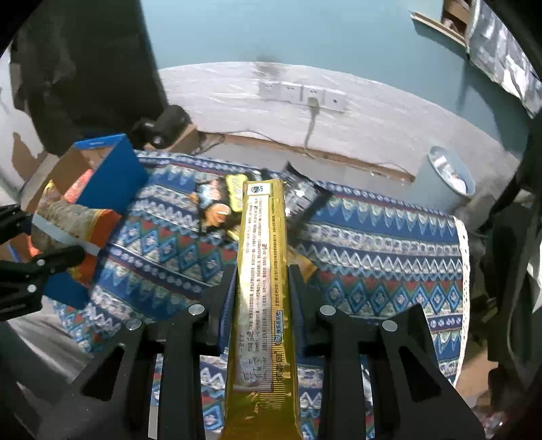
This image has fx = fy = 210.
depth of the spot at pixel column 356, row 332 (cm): 6.4
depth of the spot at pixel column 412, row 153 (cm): 69.3
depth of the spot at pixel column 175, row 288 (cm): 26.6
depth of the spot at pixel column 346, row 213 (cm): 30.9
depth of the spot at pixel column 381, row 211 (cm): 30.1
